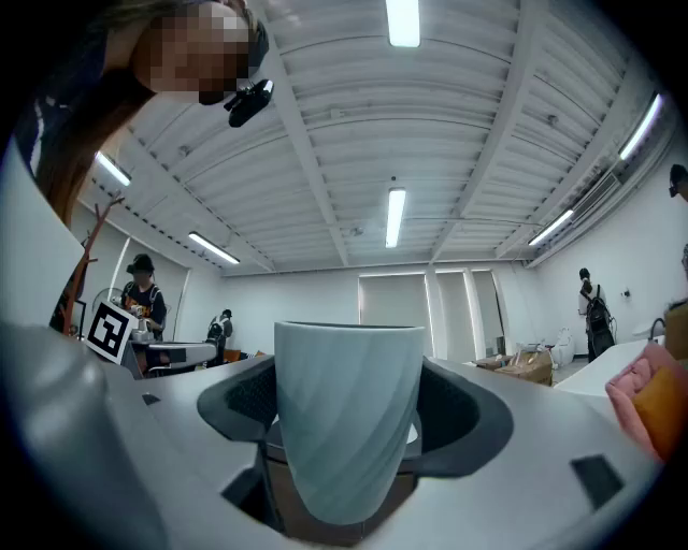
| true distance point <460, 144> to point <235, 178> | 2.99 meters |
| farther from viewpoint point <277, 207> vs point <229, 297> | point <229, 297> |
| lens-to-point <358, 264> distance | 4.03 meters |
